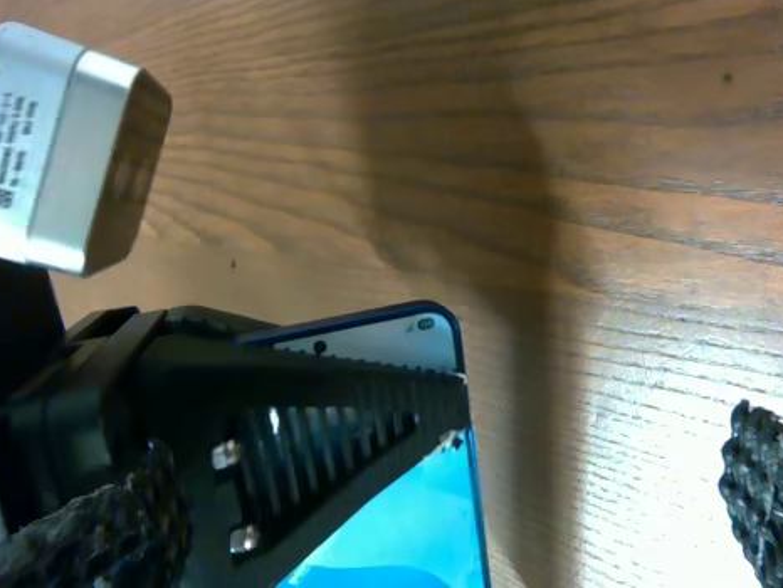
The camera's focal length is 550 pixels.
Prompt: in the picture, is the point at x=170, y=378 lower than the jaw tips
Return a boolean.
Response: false

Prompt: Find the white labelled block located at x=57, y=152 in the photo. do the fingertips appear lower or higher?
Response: lower

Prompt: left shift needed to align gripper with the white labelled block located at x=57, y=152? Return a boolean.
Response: true

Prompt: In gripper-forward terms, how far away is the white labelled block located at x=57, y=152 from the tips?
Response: about 3 cm

